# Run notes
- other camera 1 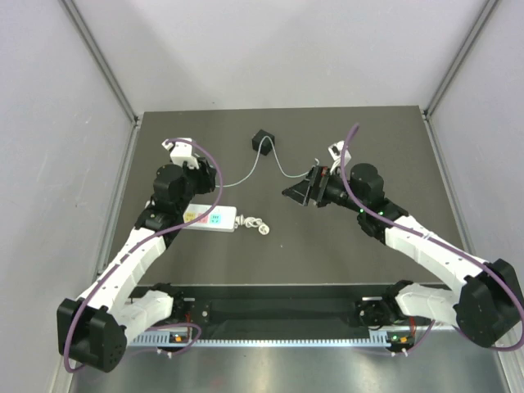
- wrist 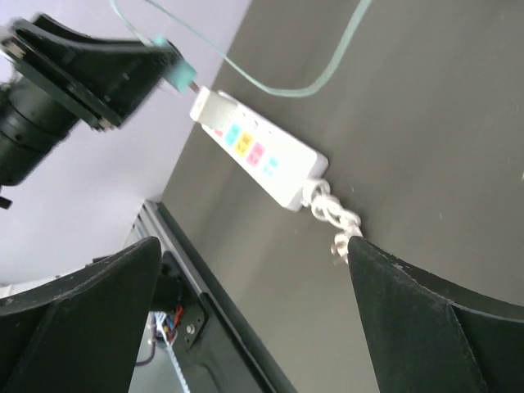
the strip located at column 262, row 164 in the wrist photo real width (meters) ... 0.08
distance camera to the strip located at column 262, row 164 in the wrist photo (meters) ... 0.45
